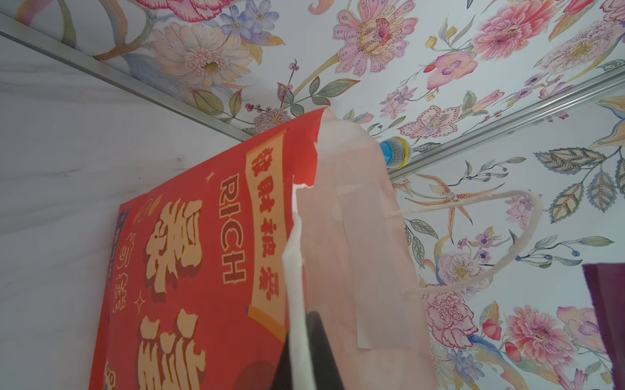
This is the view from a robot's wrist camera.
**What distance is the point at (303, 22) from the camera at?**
approximately 363 mm

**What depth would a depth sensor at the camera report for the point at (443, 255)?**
approximately 746 mm

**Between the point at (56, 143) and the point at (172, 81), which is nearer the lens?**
the point at (56, 143)

